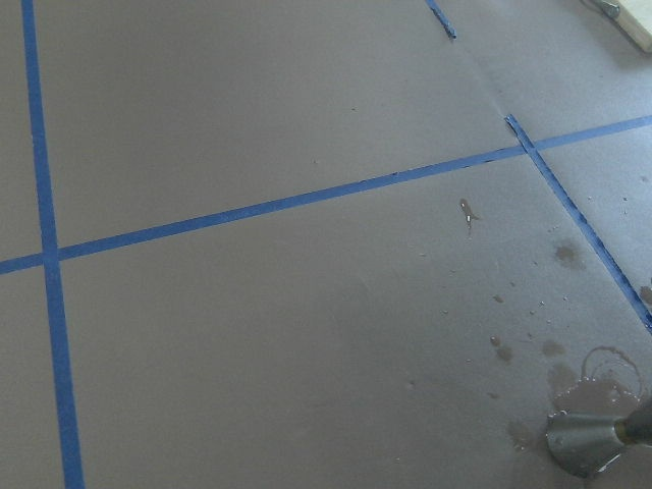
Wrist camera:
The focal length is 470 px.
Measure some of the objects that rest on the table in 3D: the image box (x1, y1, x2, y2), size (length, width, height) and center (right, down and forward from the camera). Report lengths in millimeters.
- metal funnel: [546, 412, 626, 478]; [38, 23, 42]; [156, 121, 287] mm

